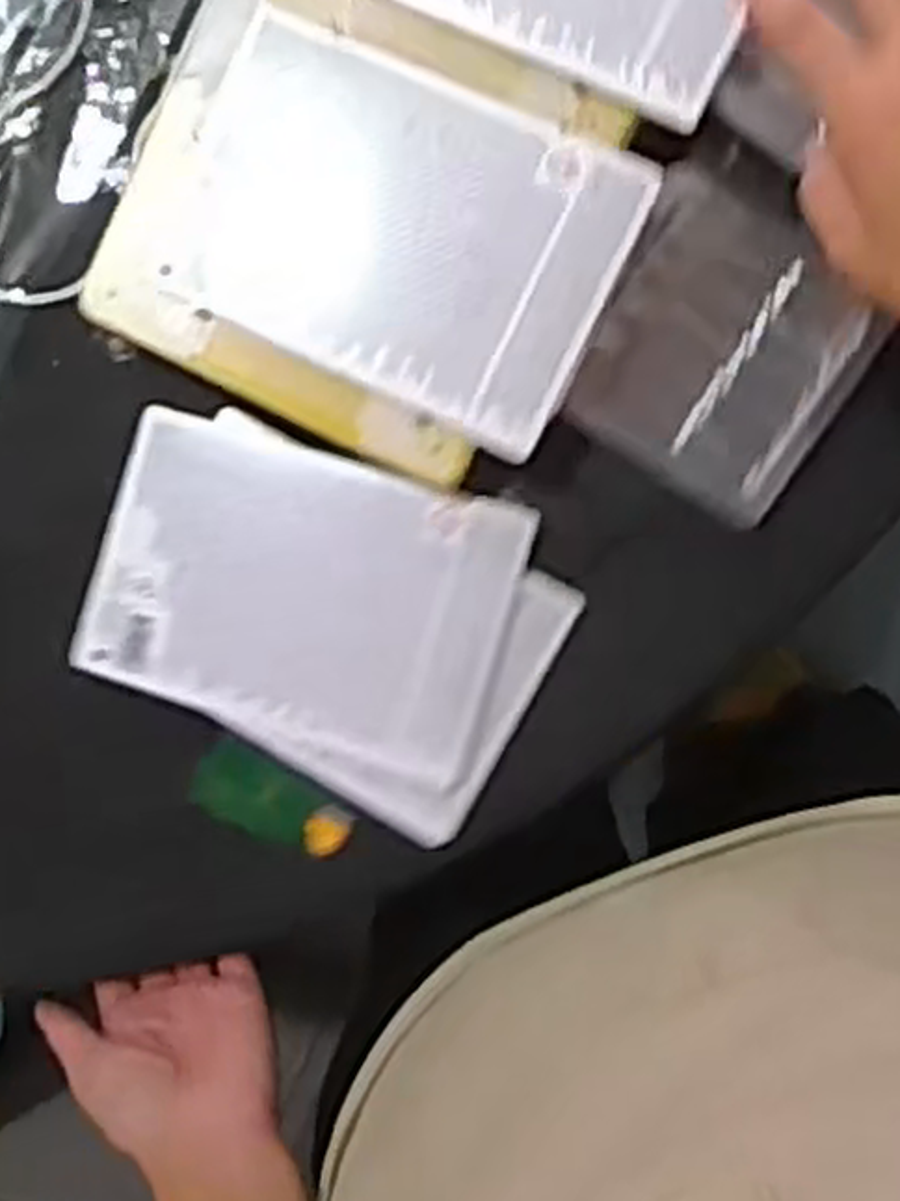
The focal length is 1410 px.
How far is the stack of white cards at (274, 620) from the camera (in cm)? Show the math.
Edge pixels: (103, 538), (498, 656)
Physical size ~ 17.1 cm
Apparent size = sqrt((498 - 103)**2 + (656 - 538)**2) = 412 px
Distance = focal length * physical size / apparent size = 1410 * 17.1 / 412 = 58.5 cm
